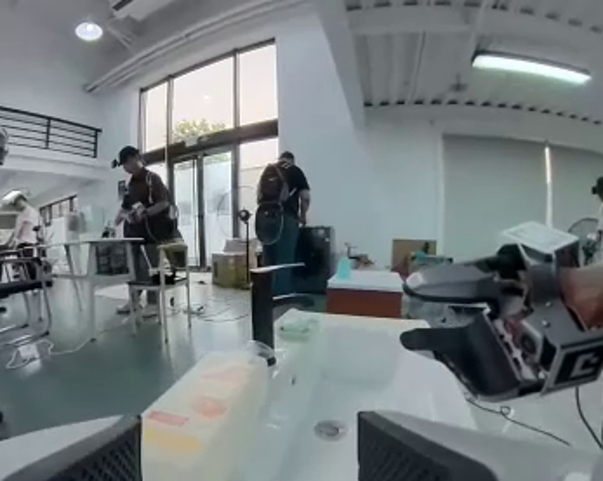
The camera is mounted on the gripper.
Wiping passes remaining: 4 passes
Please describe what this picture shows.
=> The picture shows a white basin with a dark faucet in front of a robotic gripper, within a spacious indoor work area where several people are standing near tables and large windows.
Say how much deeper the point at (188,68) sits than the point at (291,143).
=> About 0.86 m
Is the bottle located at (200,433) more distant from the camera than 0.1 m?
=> Yep
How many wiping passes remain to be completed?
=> 4 passes
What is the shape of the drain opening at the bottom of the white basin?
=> The drain opening is round.
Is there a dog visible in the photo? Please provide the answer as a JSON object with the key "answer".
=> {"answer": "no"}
